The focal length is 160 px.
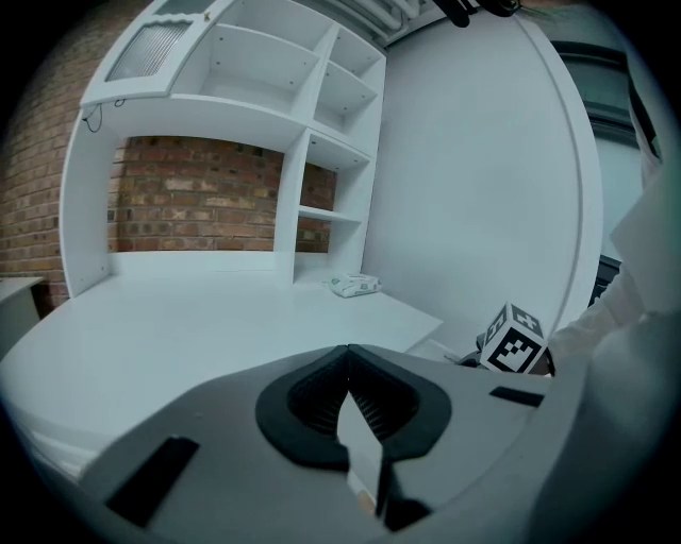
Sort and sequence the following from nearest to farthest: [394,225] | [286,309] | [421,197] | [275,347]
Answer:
[275,347], [286,309], [421,197], [394,225]

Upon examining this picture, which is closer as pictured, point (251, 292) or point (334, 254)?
point (251, 292)

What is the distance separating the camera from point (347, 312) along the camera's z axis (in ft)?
1.270

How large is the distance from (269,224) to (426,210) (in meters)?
0.741

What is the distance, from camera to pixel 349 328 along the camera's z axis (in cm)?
32.2

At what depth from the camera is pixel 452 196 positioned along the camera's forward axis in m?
0.599

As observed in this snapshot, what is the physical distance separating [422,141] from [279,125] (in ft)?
2.379

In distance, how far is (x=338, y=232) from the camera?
71.2cm

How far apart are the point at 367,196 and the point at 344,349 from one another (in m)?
0.600

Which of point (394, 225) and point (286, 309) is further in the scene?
point (394, 225)

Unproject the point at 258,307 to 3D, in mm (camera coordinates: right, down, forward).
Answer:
(-194, 87, 342)

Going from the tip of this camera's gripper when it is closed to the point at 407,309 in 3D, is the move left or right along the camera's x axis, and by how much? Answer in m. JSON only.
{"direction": "right", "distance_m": 0.187}

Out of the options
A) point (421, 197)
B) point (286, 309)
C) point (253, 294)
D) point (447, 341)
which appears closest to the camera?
point (286, 309)

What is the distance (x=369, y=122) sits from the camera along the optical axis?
524mm

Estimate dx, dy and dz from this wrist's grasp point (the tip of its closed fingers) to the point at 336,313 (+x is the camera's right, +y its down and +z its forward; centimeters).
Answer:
(-2.1, 5.2, 26.7)

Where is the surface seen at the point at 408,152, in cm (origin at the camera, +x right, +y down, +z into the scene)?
(36.8, -65.9, 74.3)

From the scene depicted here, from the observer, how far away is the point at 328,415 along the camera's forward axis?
0.077 metres

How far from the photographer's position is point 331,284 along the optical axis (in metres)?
0.512

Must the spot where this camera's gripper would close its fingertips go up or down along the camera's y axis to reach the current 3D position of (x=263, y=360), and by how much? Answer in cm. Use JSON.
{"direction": "down", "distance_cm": 7.8}

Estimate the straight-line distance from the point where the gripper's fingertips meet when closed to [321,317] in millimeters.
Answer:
254

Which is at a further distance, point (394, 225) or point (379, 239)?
point (379, 239)

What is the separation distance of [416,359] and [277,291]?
427 millimetres

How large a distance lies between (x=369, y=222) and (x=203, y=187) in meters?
0.898

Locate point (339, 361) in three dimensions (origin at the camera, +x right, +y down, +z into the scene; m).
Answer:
(-0.001, 0.057, 0.091)

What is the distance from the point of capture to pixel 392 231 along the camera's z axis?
880mm

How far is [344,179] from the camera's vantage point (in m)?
0.671

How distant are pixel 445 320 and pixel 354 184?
72.8 centimetres
